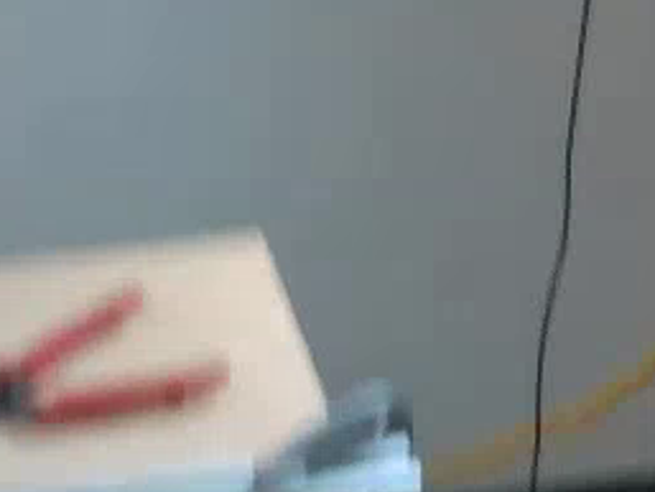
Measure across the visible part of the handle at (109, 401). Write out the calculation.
Physical size: about 9.6 cm
Edge pixels: (29, 417), (227, 379)
Apparent size = sqrt((227 - 29)^2 + (417 - 379)^2) = 202 px
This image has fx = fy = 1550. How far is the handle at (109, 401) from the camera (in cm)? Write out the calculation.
Distance from the camera = focal length * physical size / apparent size = 1550 * 9.6 / 202 = 73.7 cm
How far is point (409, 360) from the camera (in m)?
1.551
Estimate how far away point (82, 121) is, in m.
1.371
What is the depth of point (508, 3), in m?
1.348
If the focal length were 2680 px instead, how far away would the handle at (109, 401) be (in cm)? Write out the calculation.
Distance from the camera = focal length * physical size / apparent size = 2680 * 9.6 / 202 = 127.4 cm
